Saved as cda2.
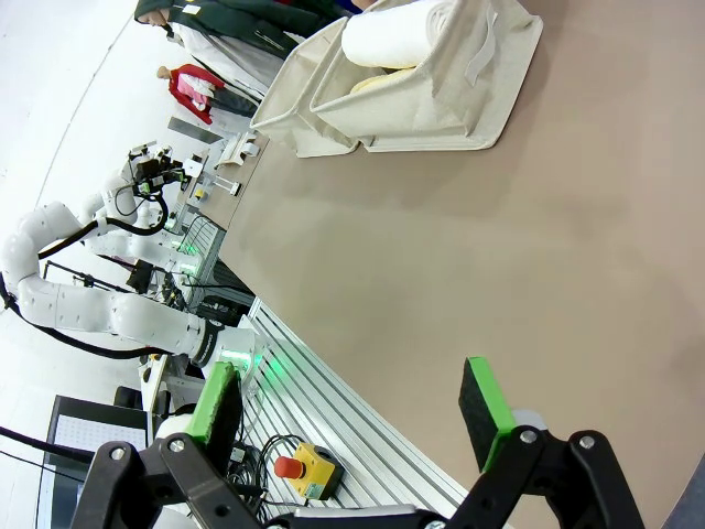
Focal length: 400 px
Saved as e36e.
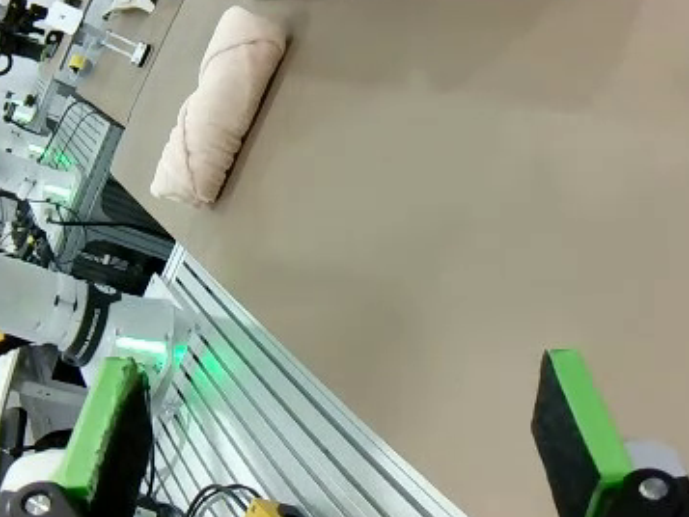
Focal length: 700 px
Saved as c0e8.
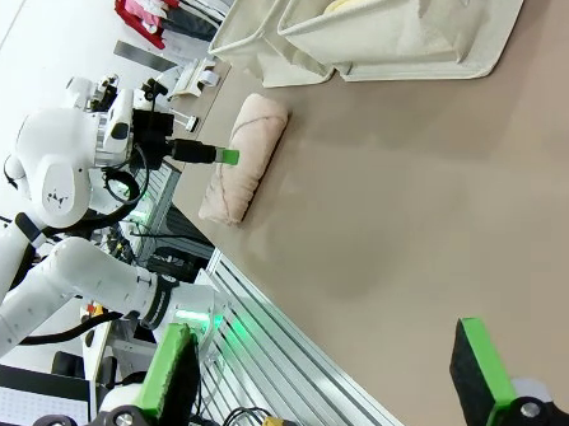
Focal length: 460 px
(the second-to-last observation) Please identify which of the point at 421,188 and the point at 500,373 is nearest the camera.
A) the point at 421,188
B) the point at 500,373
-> B
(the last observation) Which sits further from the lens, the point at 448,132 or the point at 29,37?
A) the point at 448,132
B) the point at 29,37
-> B
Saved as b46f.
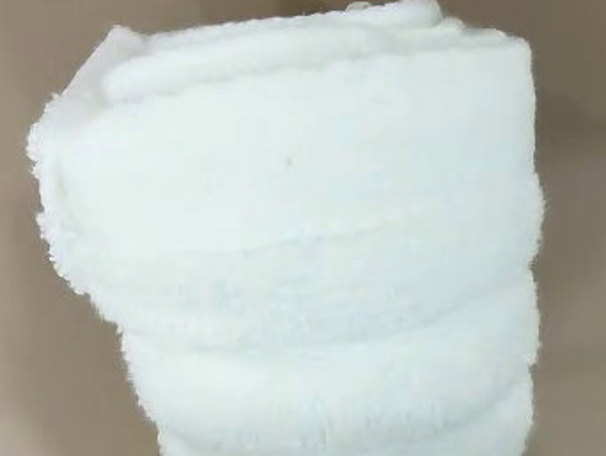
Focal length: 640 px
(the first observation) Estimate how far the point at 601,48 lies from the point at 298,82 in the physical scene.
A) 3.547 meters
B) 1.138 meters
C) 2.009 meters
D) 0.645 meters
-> D
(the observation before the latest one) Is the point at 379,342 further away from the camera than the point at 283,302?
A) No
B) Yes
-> A
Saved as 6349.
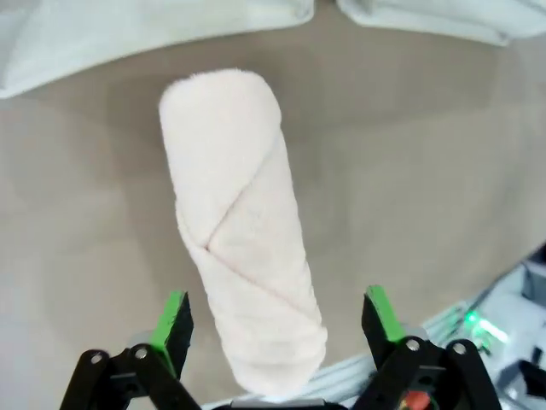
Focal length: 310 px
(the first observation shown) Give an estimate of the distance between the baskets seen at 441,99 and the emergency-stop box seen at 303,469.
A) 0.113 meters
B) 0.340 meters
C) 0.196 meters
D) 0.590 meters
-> D
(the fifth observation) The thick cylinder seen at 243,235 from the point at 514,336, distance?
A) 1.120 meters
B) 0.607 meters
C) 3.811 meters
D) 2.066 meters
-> B
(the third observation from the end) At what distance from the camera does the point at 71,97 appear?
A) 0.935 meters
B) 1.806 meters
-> B
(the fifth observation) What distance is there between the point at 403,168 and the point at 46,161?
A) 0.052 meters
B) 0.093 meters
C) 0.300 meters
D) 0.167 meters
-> C
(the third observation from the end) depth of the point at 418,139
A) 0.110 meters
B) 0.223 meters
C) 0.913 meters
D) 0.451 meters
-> D
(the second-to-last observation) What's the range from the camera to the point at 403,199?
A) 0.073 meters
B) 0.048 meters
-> A
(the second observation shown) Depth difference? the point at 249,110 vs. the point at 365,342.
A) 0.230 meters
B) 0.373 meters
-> A
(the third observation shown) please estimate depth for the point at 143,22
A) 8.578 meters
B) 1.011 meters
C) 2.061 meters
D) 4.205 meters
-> D
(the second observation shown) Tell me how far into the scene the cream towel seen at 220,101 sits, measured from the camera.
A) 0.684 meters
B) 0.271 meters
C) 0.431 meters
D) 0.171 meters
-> A
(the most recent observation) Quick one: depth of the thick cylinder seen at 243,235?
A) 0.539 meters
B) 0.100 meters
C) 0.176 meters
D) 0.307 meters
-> C
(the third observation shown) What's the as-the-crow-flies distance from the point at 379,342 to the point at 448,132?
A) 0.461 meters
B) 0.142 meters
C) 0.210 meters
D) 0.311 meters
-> C
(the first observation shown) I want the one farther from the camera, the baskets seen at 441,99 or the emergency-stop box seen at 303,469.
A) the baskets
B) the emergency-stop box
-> B
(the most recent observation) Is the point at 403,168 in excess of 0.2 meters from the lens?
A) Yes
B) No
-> A
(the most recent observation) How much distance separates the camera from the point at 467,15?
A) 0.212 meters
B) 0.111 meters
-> A
